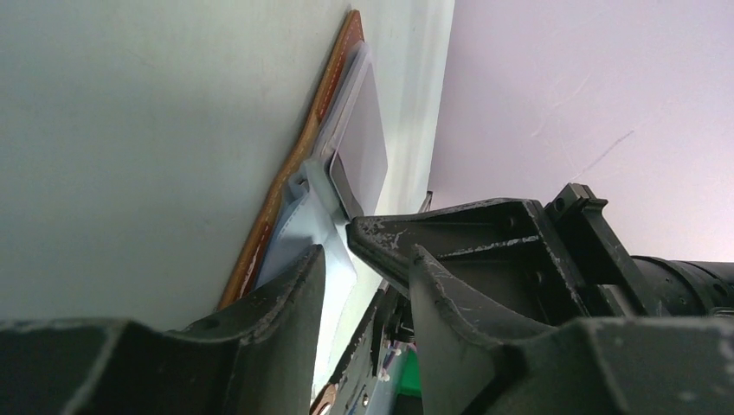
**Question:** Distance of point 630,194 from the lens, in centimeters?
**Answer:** Approximately 61.8 centimeters

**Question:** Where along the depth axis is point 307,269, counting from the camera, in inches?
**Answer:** Approximately 4.5 inches

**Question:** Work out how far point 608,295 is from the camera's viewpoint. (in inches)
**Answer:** Approximately 5.2 inches

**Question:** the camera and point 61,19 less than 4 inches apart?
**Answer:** Yes

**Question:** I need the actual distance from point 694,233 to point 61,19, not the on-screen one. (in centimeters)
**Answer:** Approximately 81.0 centimeters

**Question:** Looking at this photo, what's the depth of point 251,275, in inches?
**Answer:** Approximately 4.3 inches

